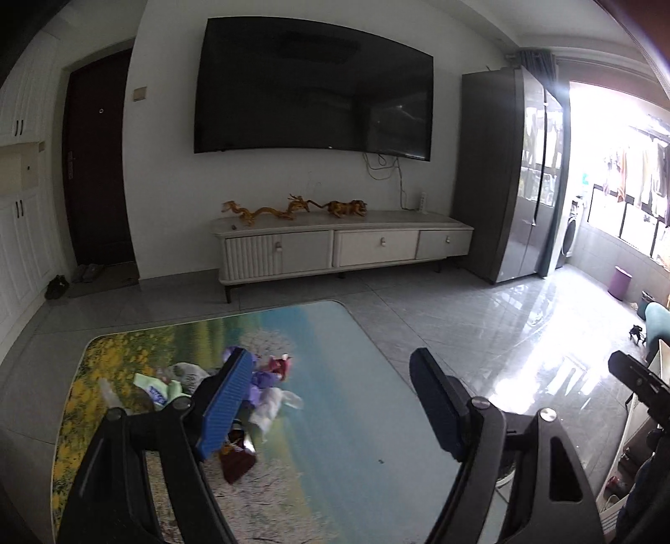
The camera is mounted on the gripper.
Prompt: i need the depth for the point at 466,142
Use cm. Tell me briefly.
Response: About 169.6 cm from the camera.

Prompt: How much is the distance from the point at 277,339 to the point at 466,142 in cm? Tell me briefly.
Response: About 215.7 cm.

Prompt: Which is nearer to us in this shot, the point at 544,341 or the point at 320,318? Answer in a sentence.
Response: The closer one is the point at 320,318.

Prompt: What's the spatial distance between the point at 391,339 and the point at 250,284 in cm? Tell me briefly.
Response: Roughly 90.6 cm in a straight line.

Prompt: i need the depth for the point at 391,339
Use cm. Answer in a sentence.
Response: It's about 117.2 cm away.

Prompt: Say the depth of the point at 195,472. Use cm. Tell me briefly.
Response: Depth: 4.4 cm.

